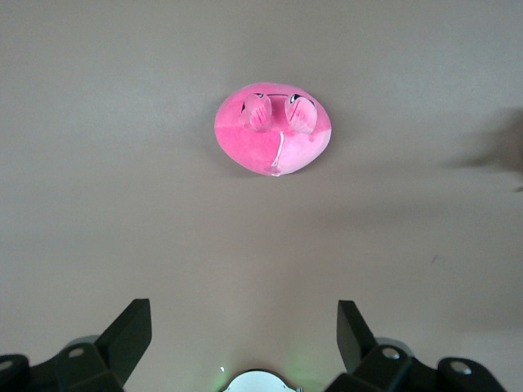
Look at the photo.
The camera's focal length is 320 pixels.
The camera's distance to the pink toy @ 271,126 comes out to 46.1 cm.
Along its own axes, the gripper should go toward the pink toy @ 271,126 by 2.1 cm right and 14.2 cm up.
